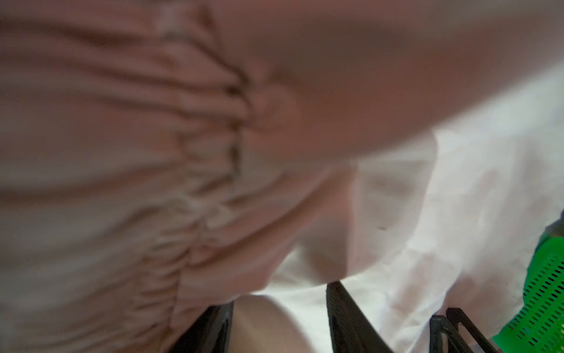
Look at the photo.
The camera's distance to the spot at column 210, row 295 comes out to 3.6 in.
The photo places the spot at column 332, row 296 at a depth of 3.3 in.
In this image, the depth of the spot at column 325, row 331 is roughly 6.5 in.
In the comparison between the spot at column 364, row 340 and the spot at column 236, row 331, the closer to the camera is the spot at column 364, row 340.
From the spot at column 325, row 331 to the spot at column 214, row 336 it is 5.3 in.
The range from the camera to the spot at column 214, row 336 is 2.7 in.
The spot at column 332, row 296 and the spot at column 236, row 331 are 3.0 in apart.
